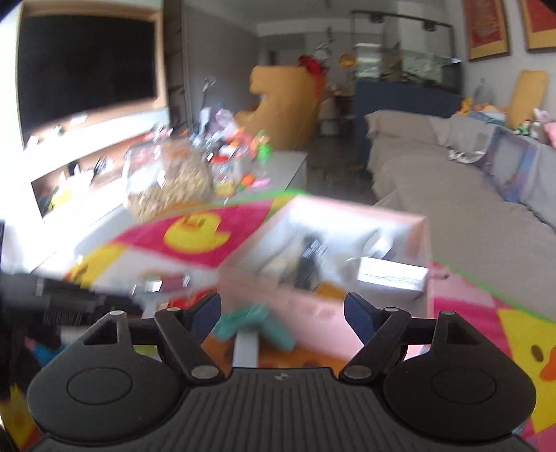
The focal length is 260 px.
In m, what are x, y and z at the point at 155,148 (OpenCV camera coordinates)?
(-0.344, -0.236, 0.622)

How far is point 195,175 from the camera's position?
0.725m

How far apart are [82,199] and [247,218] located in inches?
75.14

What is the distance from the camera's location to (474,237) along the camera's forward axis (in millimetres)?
487

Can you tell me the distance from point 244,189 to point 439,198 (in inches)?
27.51

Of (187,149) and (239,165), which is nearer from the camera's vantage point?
(187,149)

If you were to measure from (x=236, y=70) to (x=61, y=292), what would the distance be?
4.373m

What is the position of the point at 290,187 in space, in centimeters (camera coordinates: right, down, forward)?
(3.7, -18.7, 101.9)

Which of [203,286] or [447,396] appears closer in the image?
[447,396]

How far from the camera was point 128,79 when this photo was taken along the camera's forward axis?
1.793 meters

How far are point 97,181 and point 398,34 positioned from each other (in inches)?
162.65

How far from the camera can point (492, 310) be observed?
25.4 cm

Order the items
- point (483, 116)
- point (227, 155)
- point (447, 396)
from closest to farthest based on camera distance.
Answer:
1. point (447, 396)
2. point (227, 155)
3. point (483, 116)

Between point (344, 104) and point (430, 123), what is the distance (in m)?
2.348

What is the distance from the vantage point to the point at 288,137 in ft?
6.671

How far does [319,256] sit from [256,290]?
11.2cm

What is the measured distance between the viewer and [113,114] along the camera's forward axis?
1822 millimetres

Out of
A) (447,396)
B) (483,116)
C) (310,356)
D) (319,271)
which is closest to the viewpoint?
(447,396)

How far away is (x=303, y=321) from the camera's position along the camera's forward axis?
21.4 centimetres

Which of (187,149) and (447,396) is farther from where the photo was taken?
(187,149)

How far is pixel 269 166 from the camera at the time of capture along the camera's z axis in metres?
1.219

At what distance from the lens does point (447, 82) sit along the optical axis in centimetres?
170.2

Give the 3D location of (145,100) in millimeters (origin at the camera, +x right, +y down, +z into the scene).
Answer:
(-1361, -1348, 2093)
